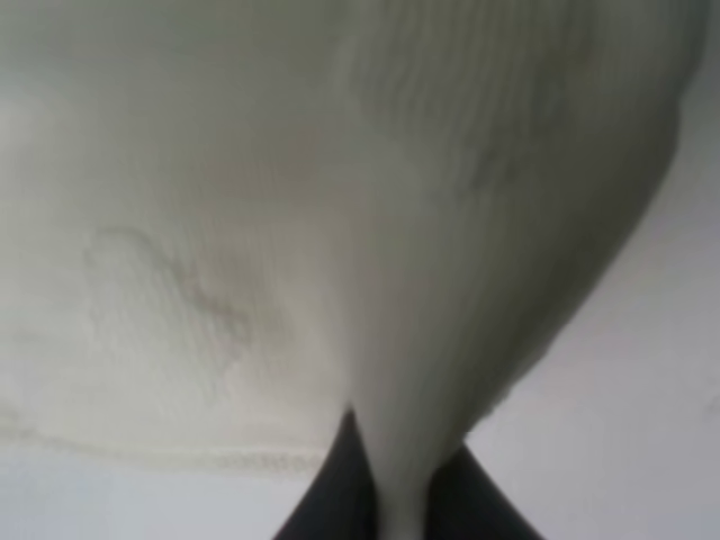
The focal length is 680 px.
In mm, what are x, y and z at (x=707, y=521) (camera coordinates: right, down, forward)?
(73, 54, 146)

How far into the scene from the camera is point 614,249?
0.12 metres

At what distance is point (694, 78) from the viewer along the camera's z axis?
110mm

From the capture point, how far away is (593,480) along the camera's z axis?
0.14 meters

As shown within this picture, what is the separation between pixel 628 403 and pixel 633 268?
0.03m

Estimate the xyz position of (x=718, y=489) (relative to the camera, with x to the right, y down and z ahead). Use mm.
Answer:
(74, 46, 142)

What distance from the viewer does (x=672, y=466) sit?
0.14m

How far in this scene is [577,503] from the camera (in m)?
0.15

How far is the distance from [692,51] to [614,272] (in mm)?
40

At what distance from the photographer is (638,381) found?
136mm

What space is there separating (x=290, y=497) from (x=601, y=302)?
0.08 metres

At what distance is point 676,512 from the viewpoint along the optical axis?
14.5 centimetres

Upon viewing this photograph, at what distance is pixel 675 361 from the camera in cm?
13.3
